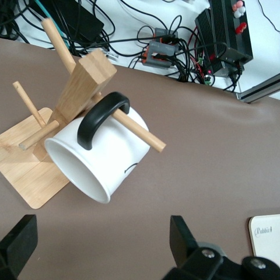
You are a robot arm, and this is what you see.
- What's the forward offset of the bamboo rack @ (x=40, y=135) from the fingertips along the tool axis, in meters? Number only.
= 0.097
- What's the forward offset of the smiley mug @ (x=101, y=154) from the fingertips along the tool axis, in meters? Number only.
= 0.055
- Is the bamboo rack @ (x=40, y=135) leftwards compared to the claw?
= Yes.
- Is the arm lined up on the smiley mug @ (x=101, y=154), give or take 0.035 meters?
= No.
